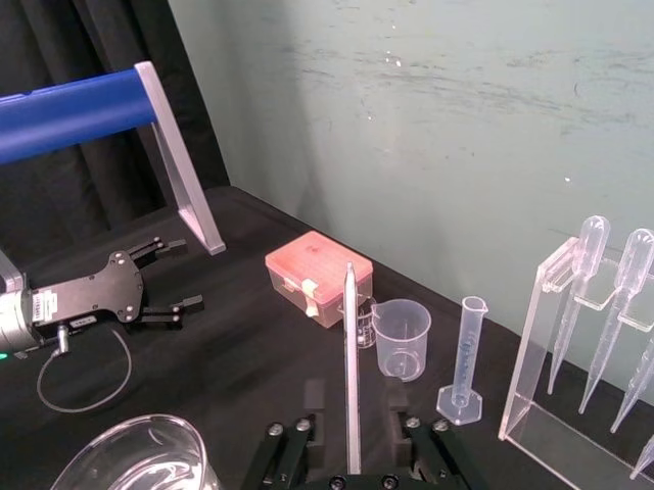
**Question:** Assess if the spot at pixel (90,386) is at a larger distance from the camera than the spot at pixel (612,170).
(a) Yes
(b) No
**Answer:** (b)

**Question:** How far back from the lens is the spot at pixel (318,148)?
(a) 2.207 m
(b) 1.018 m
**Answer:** (b)

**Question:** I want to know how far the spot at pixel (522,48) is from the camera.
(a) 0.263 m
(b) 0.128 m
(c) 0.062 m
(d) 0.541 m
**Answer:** (d)

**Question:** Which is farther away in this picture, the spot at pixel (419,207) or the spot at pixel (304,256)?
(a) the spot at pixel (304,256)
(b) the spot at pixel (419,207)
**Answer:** (b)

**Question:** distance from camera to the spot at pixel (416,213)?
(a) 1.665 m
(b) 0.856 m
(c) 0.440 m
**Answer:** (b)

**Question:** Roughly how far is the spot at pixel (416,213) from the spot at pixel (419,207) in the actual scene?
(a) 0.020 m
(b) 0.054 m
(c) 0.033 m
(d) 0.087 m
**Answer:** (a)

